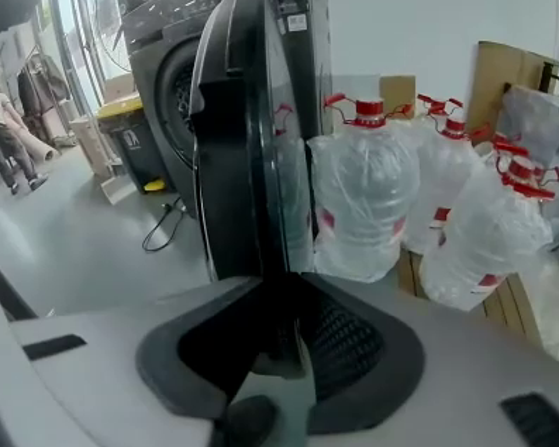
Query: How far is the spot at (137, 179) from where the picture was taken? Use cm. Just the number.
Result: 114.9
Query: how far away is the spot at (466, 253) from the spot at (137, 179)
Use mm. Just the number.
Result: 1577
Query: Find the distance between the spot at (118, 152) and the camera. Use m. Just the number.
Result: 1.008
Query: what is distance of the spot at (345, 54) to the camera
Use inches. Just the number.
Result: 35.9
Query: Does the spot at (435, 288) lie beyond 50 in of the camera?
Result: No.
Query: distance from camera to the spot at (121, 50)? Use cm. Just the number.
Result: 97.5
